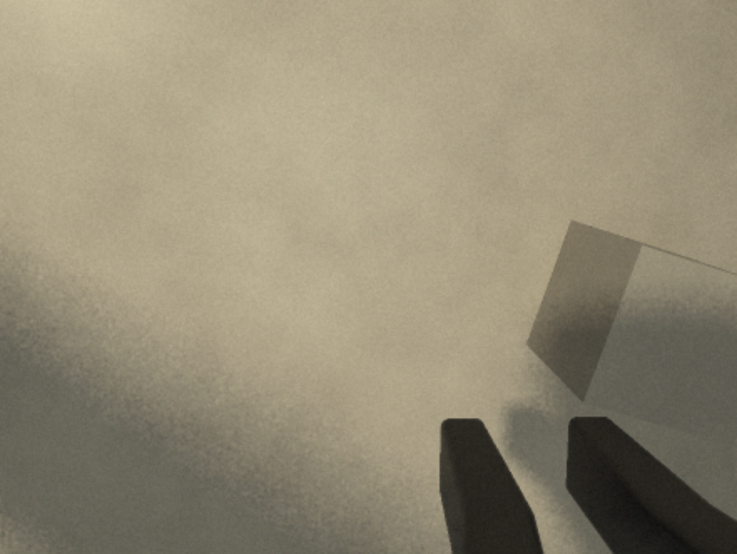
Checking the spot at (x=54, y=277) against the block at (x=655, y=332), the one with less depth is the block at (x=655, y=332).
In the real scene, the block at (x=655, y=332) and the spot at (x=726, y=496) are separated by 84 millimeters, point to point.
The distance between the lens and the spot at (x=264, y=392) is 167 millimeters.
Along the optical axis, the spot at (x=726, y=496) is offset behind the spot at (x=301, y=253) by 27 millimeters.
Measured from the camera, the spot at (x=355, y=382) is 168 millimeters away.
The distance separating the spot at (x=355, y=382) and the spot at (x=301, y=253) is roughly 38 millimeters.
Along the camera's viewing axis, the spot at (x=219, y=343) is 162 millimeters out.
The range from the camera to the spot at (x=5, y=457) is 165 millimeters.
